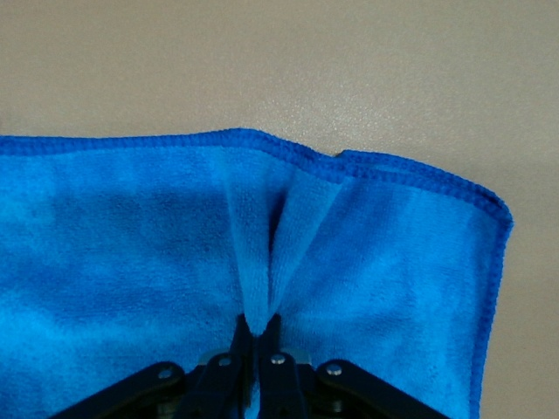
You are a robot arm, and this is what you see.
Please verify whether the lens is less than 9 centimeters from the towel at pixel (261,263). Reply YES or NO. NO
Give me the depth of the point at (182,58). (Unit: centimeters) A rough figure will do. About 14 centimeters from the camera.
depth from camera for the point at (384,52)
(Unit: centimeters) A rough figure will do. 15 centimeters or so.
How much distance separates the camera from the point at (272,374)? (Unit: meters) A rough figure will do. It's roughly 0.11 meters from the lens.
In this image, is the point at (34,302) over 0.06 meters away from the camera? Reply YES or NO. YES
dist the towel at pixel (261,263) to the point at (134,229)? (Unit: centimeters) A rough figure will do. Looks like 6 centimeters.
